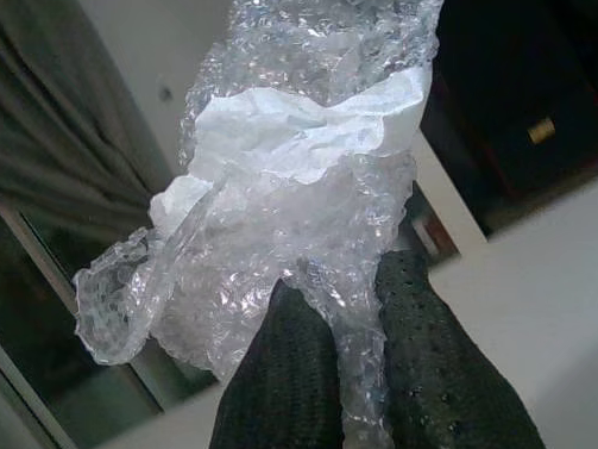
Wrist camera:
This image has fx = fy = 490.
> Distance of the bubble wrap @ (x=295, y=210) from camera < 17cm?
Yes.
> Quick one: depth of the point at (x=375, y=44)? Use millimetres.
125mm from the camera.
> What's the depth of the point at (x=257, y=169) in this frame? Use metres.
Depth: 0.12m.
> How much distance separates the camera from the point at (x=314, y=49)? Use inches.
Its depth is about 5in.
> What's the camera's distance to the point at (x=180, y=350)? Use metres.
Somewhere near 0.12m.
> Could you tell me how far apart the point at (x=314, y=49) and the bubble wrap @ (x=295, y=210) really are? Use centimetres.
It's about 5cm.
